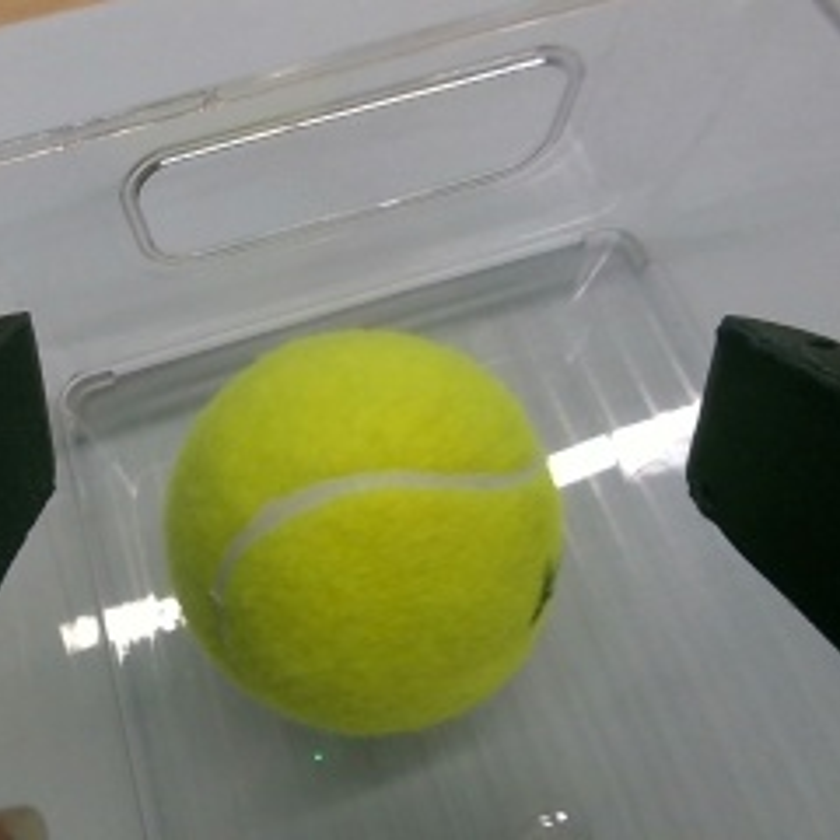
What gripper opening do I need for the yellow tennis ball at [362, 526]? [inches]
2.3
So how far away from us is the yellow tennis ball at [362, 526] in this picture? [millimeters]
102
